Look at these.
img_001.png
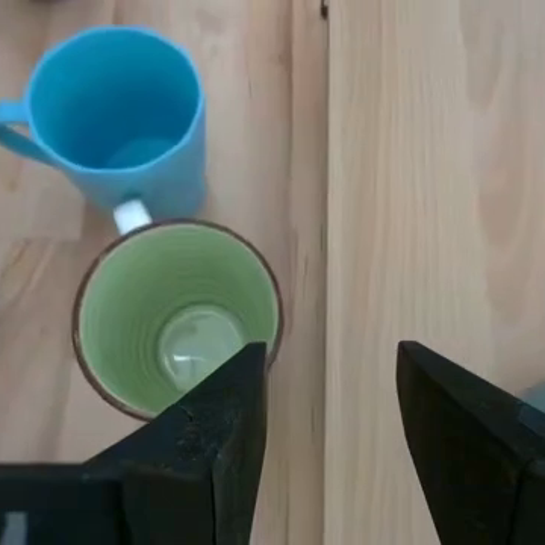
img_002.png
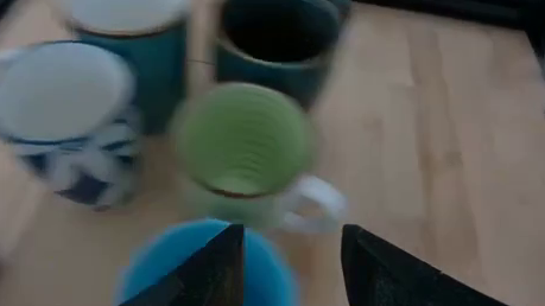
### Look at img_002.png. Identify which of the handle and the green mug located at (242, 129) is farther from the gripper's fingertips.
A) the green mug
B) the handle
A) the green mug

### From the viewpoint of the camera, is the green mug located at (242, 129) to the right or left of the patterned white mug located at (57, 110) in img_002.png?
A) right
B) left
A) right

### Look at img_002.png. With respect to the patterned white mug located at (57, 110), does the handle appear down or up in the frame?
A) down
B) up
A) down

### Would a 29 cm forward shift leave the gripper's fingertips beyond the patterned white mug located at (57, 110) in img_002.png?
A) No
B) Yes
B) Yes

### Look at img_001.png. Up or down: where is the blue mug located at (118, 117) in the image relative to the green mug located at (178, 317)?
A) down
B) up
B) up

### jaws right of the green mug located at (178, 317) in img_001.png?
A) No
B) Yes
B) Yes

